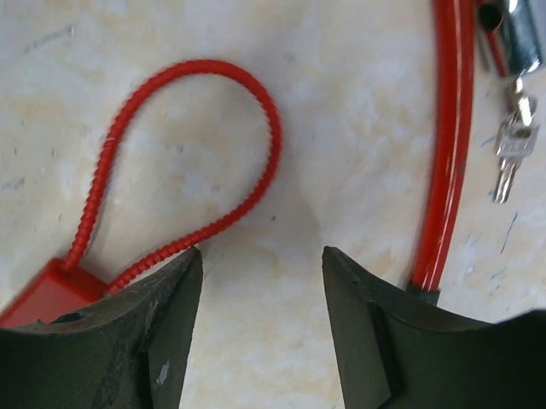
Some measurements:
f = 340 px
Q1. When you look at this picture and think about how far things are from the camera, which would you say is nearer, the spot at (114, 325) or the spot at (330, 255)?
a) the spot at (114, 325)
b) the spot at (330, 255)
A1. a) the spot at (114, 325)

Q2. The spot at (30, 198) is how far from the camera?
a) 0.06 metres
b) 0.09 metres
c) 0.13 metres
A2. c) 0.13 metres

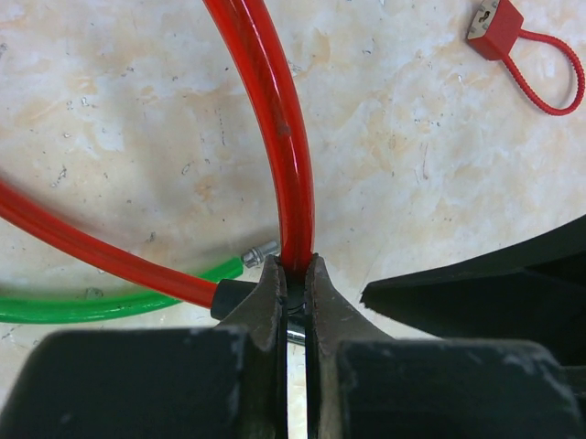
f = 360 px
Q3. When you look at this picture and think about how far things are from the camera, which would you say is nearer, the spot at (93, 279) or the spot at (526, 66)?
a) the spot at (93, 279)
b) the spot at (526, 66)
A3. a) the spot at (93, 279)

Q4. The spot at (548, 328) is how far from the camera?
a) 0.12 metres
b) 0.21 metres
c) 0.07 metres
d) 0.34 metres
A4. a) 0.12 metres

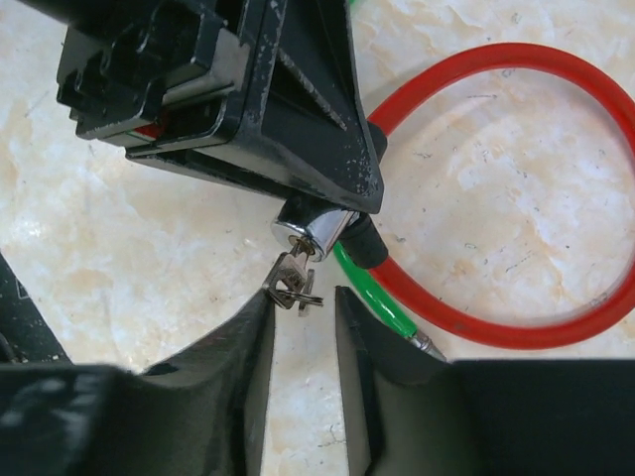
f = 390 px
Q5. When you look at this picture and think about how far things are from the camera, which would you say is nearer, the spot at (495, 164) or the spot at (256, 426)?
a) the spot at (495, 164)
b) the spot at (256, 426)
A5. b) the spot at (256, 426)

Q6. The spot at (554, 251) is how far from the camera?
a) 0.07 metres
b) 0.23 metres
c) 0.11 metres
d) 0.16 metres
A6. b) 0.23 metres

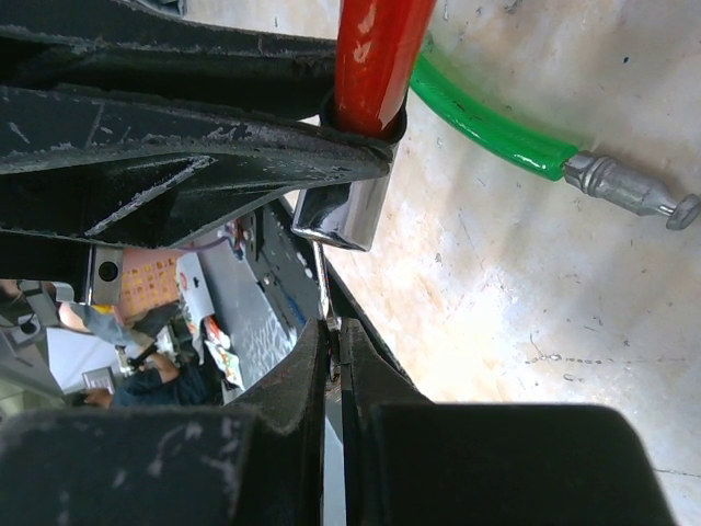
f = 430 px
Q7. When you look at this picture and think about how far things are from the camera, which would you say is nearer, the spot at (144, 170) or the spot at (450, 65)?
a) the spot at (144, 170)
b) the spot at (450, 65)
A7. a) the spot at (144, 170)

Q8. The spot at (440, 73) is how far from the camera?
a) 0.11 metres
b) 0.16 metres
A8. b) 0.16 metres

